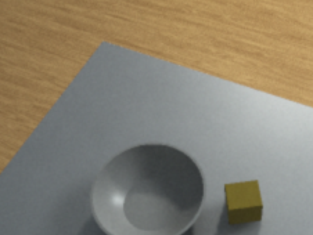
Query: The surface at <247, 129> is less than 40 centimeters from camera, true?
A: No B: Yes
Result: A
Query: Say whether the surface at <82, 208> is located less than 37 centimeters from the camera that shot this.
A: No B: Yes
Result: A
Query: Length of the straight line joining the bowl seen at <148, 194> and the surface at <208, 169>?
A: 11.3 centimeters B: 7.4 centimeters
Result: B
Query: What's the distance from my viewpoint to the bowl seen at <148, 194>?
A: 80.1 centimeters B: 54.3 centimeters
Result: B
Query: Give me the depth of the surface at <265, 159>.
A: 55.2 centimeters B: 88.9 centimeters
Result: A
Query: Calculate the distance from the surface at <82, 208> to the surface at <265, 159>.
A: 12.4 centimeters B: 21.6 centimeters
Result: B
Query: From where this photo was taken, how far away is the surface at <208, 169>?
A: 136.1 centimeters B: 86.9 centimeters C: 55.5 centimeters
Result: C
